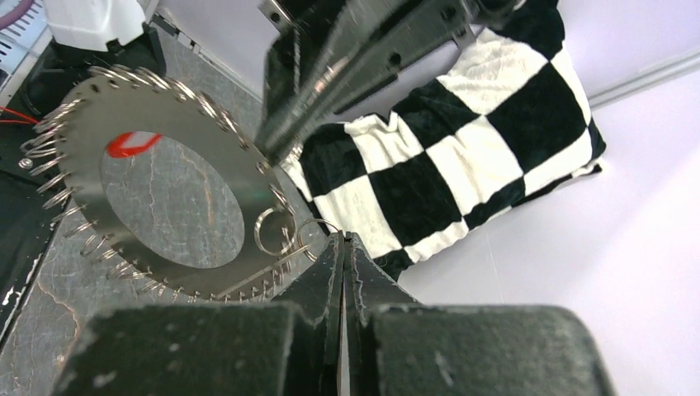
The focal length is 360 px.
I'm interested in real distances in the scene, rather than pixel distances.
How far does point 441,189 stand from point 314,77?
1.761 ft

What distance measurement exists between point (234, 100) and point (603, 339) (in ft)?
2.60

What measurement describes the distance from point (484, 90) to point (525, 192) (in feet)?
0.77

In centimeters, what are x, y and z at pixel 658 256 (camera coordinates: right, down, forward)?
(55.7, 10.2, 63.5)

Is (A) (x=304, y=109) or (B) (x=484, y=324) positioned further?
(A) (x=304, y=109)

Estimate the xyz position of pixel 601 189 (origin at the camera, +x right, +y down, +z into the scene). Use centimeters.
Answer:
(52.4, -2.1, 73.2)

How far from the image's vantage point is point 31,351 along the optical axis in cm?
31.6

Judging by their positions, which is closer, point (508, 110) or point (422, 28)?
point (422, 28)

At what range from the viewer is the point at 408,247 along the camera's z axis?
69.9 cm

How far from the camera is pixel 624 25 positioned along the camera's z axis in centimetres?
66.0

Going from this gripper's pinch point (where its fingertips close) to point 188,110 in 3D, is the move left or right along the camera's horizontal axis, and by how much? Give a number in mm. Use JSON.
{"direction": "left", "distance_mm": 65}

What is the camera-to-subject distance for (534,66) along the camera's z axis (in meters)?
0.62

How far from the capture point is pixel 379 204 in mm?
675

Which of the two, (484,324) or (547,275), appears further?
(547,275)

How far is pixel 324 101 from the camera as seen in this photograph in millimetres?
166

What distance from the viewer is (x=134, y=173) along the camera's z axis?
44.7 centimetres

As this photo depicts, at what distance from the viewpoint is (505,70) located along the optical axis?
0.64 meters

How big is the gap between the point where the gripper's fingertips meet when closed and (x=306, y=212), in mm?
558

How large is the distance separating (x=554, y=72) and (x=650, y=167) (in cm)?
28.8

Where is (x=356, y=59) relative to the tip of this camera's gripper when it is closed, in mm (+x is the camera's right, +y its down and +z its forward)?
(5, -82, 18)

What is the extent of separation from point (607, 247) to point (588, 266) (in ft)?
0.16

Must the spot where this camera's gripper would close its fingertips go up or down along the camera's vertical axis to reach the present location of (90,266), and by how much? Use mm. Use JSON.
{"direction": "down", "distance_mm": 55}

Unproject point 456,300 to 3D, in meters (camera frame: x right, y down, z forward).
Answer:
(0.250, 0.236, 0.826)

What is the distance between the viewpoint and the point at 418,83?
0.77 m

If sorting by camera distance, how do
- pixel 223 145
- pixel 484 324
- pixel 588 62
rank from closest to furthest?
pixel 484 324
pixel 223 145
pixel 588 62

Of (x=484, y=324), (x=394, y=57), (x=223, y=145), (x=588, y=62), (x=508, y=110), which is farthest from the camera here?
(x=588, y=62)

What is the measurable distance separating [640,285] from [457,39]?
0.69 metres
